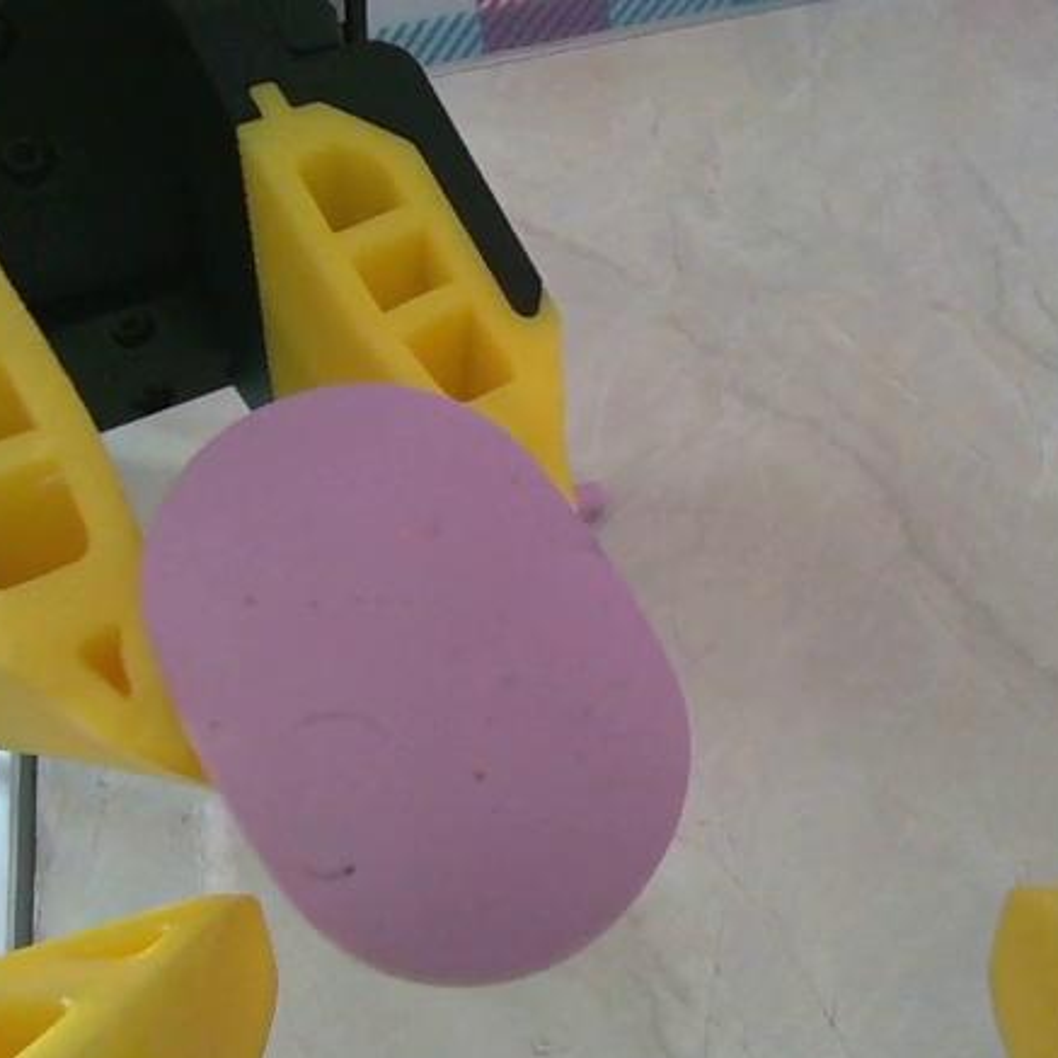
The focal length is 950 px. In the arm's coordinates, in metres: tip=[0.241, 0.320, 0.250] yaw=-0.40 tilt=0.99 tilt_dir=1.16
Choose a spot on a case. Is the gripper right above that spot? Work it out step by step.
Case: pixel (415, 679)
Spot straight below the gripper: (631, 943)
Offset right in the image ~ -0.018 m
Offset up in the image ~ 0.017 m
Image right, in the arm's axes = (cos(yaw), sin(yaw)) = (cos(-0.40), sin(-0.40)) = (0.921, -0.389)
Image up, in the arm's axes = (-sin(yaw), cos(yaw)) = (0.389, 0.921)
Move = offset right * image right + offset up * image up = -0.018 * (0.921, -0.389) + 0.017 * (0.389, 0.921) = (-0.010, 0.023) m
Target = tip + move = (0.241, 0.320) + (-0.010, 0.023) = (0.231, 0.343) m
Distance to move = sqrt((-0.010)**2 + 0.023**2) = 0.025 m
Lined up (within 0.02 m)? 0.025 >= 0.02, so no
